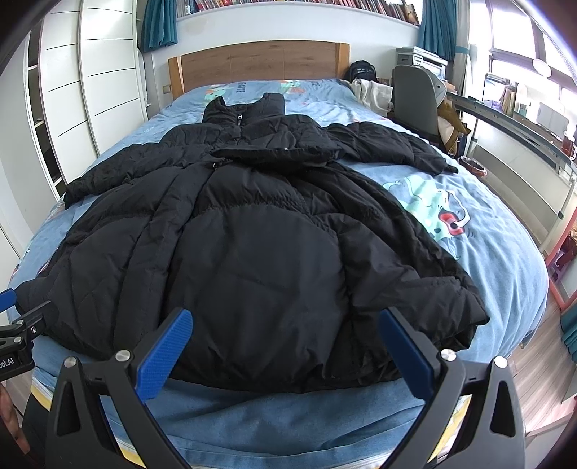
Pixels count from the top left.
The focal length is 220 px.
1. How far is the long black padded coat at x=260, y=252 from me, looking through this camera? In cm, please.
19.5 cm.
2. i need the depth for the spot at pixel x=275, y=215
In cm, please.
22.8 cm.
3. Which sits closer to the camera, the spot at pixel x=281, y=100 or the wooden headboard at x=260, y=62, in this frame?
The spot at pixel x=281, y=100.
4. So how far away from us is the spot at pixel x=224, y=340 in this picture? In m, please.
0.149 m.
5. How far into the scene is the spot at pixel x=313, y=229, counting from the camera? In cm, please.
22.2 cm.
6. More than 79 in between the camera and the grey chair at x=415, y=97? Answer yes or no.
No.
